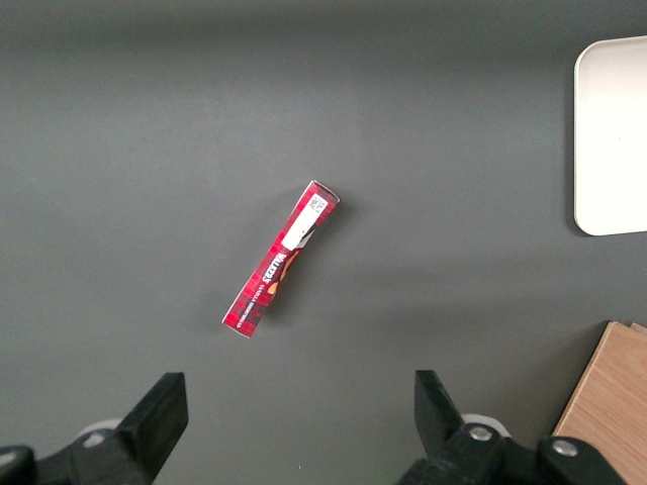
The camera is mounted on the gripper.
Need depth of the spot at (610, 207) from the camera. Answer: Approx. 0.560 metres.
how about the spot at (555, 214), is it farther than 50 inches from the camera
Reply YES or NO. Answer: NO.
